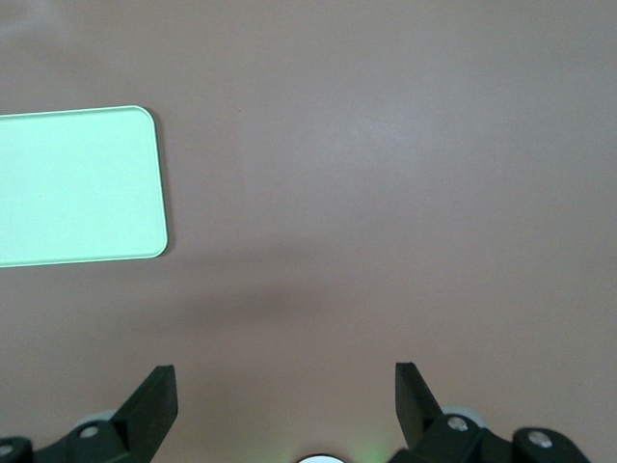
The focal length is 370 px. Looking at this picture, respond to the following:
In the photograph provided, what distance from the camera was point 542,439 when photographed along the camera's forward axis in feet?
0.31

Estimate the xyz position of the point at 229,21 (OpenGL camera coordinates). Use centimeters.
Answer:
(-13.6, 35.5, -62.2)

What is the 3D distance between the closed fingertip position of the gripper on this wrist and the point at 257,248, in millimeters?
517

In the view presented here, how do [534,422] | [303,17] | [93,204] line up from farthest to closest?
[534,422], [93,204], [303,17]

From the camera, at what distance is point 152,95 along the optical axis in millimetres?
640

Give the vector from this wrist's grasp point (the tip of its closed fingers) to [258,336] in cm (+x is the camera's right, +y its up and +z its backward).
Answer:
(-8.6, -13.2, -53.1)

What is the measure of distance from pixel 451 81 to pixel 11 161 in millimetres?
780

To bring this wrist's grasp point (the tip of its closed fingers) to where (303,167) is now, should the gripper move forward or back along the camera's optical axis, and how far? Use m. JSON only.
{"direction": "forward", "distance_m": 0.489}

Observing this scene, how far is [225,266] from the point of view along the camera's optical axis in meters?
0.68

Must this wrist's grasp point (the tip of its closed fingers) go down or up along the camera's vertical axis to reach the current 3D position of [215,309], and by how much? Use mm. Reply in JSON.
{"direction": "down", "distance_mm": 81}

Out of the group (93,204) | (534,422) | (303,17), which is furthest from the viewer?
(534,422)

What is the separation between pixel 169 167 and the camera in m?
0.66

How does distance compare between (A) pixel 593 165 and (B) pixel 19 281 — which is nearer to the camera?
(A) pixel 593 165

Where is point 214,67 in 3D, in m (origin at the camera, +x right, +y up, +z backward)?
(-0.164, 0.283, -0.632)

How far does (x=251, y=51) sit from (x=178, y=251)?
370mm

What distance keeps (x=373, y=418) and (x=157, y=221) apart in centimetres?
54.7

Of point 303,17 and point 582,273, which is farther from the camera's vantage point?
point 582,273

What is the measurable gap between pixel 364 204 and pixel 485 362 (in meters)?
0.37

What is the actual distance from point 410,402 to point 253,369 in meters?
0.63

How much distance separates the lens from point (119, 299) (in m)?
0.69

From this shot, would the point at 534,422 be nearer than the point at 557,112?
No

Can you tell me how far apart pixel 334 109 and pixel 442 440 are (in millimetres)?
603

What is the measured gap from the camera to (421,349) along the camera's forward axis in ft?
2.27

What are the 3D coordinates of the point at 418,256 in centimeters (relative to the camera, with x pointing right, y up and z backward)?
(19.4, -4.1, -67.0)

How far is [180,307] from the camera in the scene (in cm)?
68.9

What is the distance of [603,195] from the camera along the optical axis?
649mm

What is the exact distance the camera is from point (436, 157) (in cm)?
64.6
